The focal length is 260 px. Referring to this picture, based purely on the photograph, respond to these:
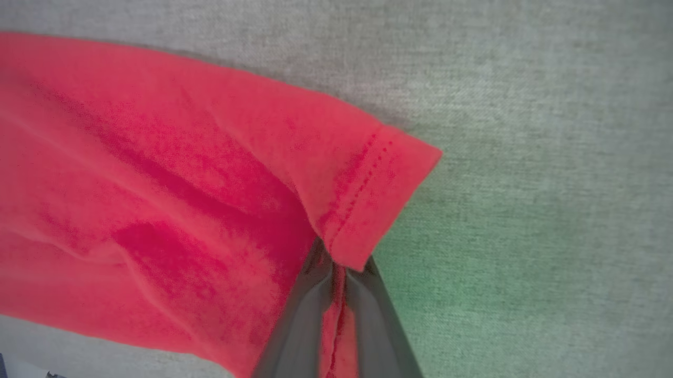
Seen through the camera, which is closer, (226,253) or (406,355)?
(406,355)

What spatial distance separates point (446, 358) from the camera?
0.340ft

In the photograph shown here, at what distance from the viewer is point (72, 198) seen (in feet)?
0.35

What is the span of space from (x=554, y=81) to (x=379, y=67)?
0.184 ft

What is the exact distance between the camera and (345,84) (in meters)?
0.09

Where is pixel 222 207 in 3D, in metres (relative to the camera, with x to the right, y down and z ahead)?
(-0.043, 0.007, 0.098)

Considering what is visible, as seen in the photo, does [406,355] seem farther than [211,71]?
No

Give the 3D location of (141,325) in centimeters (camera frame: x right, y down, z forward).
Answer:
(-9.0, 6.4, 11.6)

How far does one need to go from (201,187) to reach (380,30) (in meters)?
0.09

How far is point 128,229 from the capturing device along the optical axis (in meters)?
0.11

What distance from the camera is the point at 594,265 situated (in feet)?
0.29

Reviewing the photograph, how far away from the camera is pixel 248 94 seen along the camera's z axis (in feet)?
0.28

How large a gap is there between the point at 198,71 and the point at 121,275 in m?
0.10

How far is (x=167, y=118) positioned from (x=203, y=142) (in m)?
0.02

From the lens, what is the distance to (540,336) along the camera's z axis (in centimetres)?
9.5

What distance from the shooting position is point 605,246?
0.09 meters

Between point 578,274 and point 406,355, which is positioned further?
point 578,274

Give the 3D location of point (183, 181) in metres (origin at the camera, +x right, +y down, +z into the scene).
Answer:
(-0.058, -0.003, 0.099)

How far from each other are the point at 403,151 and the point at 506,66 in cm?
4.6

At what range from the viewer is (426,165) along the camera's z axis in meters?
0.08

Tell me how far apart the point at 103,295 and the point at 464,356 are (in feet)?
0.54
